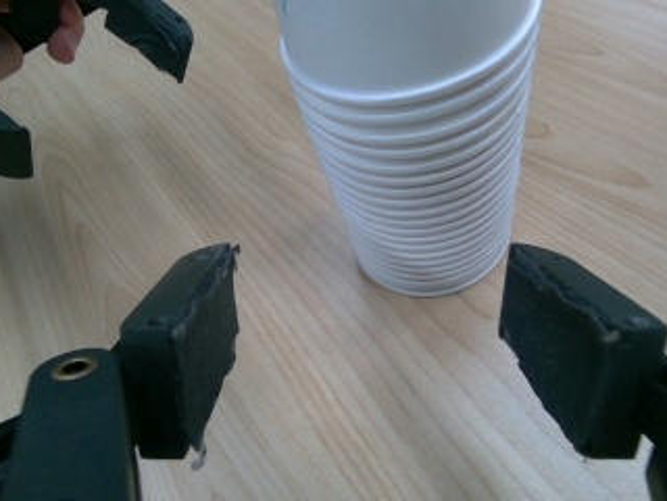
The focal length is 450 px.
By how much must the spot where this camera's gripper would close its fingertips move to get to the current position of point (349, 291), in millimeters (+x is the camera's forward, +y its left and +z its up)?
(96, 1, -12)

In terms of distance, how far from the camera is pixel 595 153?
214 millimetres

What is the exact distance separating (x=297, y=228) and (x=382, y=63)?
0.14 metres

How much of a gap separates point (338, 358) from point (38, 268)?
196 millimetres

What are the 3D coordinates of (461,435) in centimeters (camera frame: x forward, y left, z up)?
(16.5, -4.7, -6.7)

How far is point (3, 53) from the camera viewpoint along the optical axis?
0.601ft

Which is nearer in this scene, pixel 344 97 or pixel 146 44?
pixel 344 97

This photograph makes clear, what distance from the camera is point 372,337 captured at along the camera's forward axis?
0.636ft

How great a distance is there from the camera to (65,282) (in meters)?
0.26

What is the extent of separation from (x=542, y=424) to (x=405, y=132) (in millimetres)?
116

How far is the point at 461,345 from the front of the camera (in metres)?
0.18

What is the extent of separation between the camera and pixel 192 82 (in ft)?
1.08

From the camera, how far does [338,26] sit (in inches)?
4.00

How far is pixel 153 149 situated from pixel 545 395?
11.13 inches

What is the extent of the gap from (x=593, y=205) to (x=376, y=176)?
0.398 ft

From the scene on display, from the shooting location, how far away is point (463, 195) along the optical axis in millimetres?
145

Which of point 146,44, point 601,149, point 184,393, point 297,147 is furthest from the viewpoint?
point 297,147

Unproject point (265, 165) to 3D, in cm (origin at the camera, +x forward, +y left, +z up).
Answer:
(26.4, 3.9, 4.9)

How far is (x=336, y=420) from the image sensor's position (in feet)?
0.59

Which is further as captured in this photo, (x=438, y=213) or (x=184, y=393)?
(x=438, y=213)

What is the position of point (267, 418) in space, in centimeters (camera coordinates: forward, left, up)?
(18.6, 2.7, -6.9)

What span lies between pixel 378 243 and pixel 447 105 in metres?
0.07

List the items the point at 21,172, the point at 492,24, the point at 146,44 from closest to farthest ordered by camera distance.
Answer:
the point at 492,24 → the point at 21,172 → the point at 146,44

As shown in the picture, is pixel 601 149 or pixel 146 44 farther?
pixel 601 149

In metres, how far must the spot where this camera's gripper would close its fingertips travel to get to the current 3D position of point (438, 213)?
0.05

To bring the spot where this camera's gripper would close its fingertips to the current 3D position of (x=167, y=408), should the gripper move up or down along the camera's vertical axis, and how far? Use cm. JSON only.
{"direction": "down", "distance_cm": 1.7}

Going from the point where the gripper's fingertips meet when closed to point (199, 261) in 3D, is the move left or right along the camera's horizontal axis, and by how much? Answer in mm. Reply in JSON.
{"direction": "left", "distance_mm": 35}
